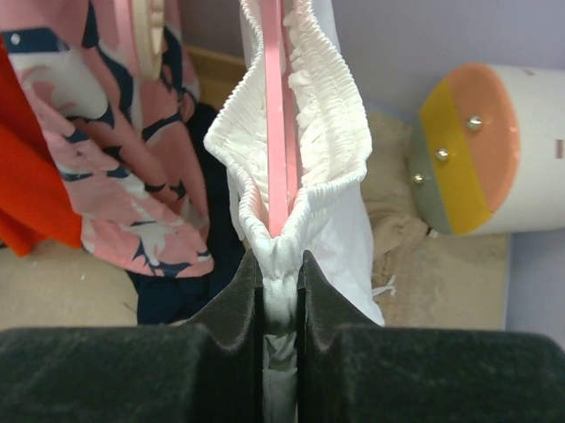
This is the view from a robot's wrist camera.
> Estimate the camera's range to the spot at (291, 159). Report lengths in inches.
6.0 inches
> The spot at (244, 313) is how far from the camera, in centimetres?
8.5 centimetres
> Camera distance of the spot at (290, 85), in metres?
0.165 metres
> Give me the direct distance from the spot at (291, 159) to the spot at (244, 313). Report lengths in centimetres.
8.2 centimetres
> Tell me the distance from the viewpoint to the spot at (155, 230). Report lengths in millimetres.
482 millimetres
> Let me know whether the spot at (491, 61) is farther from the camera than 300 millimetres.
Yes
